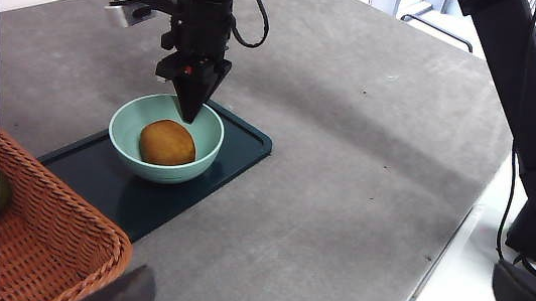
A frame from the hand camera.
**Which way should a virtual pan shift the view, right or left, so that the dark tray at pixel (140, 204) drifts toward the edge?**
right

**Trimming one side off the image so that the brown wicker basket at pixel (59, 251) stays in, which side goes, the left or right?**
right

